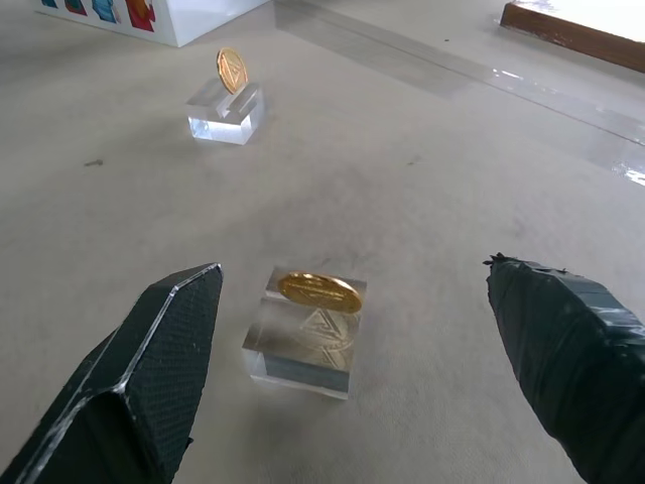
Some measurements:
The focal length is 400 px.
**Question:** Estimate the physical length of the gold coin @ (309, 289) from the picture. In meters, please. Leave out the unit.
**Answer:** 0.025

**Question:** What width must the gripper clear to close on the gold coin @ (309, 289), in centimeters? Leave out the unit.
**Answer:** 1.0

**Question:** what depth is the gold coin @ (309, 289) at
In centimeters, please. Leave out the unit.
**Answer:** 11.8

